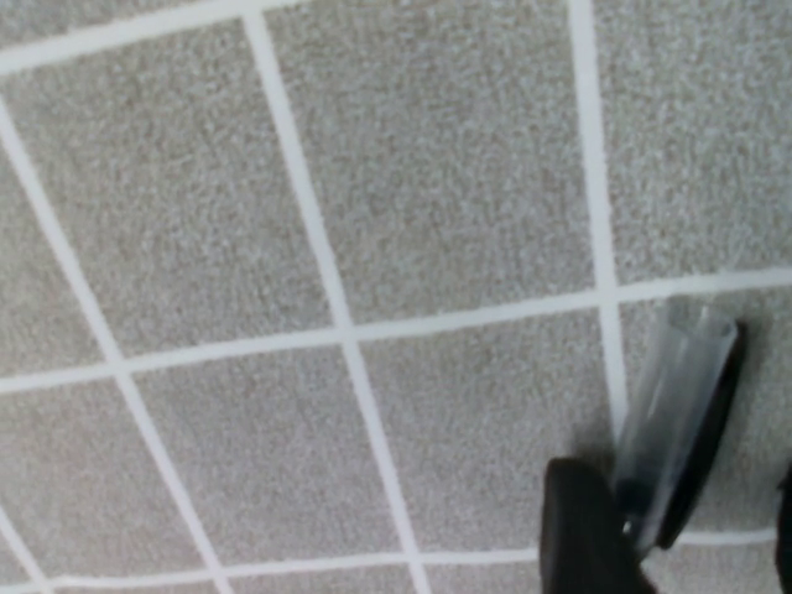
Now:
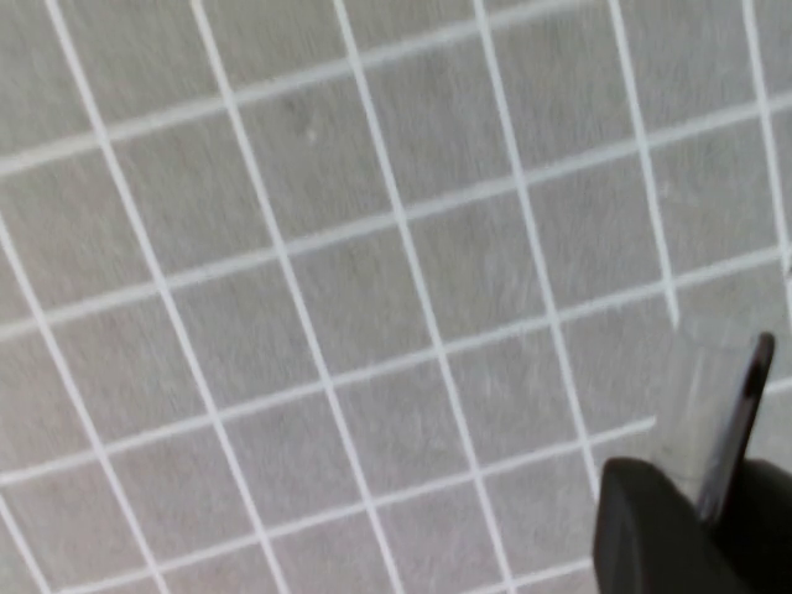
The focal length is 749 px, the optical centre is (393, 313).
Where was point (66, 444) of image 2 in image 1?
[45, 343]
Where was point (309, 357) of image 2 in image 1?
[585, 228]
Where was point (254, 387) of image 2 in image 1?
[440, 282]
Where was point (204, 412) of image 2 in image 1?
[326, 319]
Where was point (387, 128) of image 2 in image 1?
out of view
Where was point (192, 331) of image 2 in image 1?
[313, 132]
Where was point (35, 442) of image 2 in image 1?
out of view
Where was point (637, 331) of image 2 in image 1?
out of view
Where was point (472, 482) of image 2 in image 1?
out of view
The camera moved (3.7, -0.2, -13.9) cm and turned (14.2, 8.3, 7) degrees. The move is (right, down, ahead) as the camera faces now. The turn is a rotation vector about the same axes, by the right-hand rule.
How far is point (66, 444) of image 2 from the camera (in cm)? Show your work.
Same point in image 1: (45, 343)
Lens distortion: small
Corrected for the turn = (45, 343) rotated by (-14.2, -8.3, -7) degrees = (-101, 602)
Disparity in x = -101 - 66 = -167 px
Pixels from centre = -101 - 393 = -494 px
Depth = (focal length * move right - pixels from centre * move ahead) / disparity = (749 * 3.7 - (-494) * (-13.9)) / (-167) = (2771.3 - 6866.6) / (-167) = -4095.3 / (-167) = 24.5 cm
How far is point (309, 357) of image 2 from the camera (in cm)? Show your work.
Same point in image 1: (585, 228)
Lens distortion: small
Corrected for the turn = (585, 228) rotated by (-14.2, -8.3, -7) degrees = (472, 399)
Disparity in x = 472 - 309 = 163 px
Pixels from centre = 472 - 393 = 79 px
Depth = (focal length * move right - pixels from centre * move ahead) / disparity = (749 * 3.7 - 79 * (-13.9)) / 163 = (2771.3 - (-1098.1)) / 163 = 3869.4 / 163 = 23.7 cm
